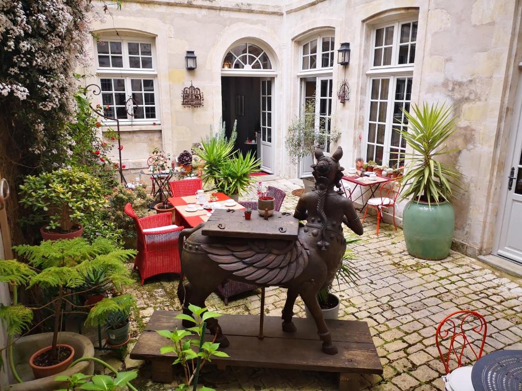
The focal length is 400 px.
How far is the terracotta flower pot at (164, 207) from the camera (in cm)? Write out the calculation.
Endpoints: (154, 209), (174, 206)
Physical size: about 33.2 cm
Size in the image = sqrt((174 - 154)^2 + (209 - 206)^2) = 20 px
Distance from the camera = focal length * physical size / size in the image = 400 * 33.2 / 20 = 664.0 cm
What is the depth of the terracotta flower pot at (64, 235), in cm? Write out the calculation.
Endpoints: (40, 233), (82, 232)
Physical size: about 37.9 cm
Size in the image = sqrt((82 - 40)^2 + (233 - 232)^2) = 42 px
Distance from the camera = focal length * physical size / size in the image = 400 * 37.9 / 42 = 361.0 cm
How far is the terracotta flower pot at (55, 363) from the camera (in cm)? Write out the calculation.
Endpoints: (30, 367), (74, 350)
Physical size: about 31.1 cm
Size in the image = sqrt((74 - 30)^2 + (367 - 350)^2) = 47 px
Distance from the camera = focal length * physical size / size in the image = 400 * 31.1 / 47 = 264.7 cm
